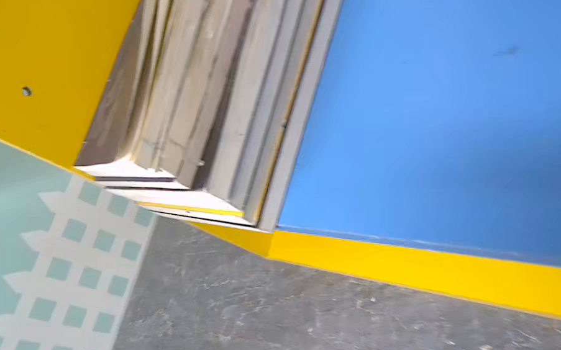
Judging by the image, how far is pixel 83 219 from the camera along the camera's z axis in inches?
26.83

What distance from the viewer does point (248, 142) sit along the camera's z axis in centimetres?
24.8

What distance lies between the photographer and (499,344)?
27.7 centimetres

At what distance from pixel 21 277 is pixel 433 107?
63.5 centimetres

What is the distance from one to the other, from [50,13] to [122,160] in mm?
152

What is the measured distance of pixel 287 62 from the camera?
273mm

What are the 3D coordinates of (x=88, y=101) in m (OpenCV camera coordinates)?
(-0.146, -0.051, 0.328)

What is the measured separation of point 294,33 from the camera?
27.6 centimetres

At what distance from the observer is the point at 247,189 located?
0.248 meters

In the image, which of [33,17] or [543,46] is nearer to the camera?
[543,46]

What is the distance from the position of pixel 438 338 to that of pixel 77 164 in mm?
294

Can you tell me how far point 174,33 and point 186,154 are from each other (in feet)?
0.201

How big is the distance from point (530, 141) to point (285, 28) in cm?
15.6

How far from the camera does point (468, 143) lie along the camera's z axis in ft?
0.652

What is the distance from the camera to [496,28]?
215 mm

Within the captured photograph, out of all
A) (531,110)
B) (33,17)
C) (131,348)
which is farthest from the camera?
(131,348)

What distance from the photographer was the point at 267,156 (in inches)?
10.26

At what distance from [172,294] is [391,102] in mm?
433

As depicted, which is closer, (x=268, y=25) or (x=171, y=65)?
(x=171, y=65)

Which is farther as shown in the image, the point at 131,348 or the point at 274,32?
the point at 131,348

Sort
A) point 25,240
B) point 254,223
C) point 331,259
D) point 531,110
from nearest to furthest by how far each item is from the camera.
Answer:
point 531,110
point 254,223
point 331,259
point 25,240

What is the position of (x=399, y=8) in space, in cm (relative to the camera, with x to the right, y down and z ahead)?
(7.6, -9.7, 26.9)

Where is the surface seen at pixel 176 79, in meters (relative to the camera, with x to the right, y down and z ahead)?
(-0.056, -0.048, 0.234)
